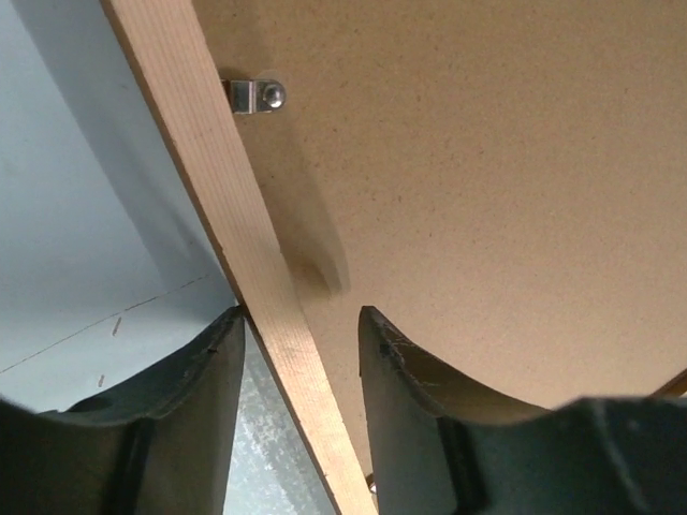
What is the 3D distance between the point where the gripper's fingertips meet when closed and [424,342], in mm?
64

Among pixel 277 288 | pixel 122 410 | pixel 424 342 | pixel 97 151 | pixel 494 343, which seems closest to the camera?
pixel 122 410

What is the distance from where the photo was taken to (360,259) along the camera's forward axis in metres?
0.155

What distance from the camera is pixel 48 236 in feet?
0.362

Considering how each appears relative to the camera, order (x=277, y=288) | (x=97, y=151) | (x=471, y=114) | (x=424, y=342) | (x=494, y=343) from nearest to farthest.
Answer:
(x=97, y=151)
(x=277, y=288)
(x=471, y=114)
(x=424, y=342)
(x=494, y=343)

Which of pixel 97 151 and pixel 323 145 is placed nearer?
pixel 97 151

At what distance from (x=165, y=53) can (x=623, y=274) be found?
242 millimetres

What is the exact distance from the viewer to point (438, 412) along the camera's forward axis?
0.067 metres

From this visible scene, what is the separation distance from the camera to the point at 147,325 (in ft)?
0.442

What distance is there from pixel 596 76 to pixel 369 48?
0.099 meters

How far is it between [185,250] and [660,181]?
22.0cm

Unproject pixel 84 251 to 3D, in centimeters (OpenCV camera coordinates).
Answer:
(-6.9, -0.2, 11.6)

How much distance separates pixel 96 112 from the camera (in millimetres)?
105

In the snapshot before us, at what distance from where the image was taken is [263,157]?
4.87 inches

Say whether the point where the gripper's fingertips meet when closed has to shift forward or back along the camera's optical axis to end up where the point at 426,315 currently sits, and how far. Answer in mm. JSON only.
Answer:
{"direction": "forward", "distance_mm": 35}

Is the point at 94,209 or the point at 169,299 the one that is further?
the point at 169,299

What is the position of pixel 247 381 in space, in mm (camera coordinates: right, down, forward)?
(-35, 44, 163)

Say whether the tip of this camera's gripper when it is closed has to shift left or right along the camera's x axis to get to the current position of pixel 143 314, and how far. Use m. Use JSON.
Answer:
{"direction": "left", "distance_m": 0.045}

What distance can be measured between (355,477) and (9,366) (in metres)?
0.133

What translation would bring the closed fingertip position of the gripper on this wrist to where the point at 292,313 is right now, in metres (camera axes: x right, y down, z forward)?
(-0.001, -0.003, -0.012)

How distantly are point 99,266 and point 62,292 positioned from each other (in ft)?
0.038

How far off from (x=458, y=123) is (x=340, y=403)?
0.364 ft

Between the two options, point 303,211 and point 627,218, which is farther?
point 627,218

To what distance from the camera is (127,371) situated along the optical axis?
13.7 cm

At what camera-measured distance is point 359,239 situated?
15.2cm

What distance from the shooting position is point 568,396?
27.7cm

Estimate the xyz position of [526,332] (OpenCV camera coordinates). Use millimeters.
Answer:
(85, 35, 224)
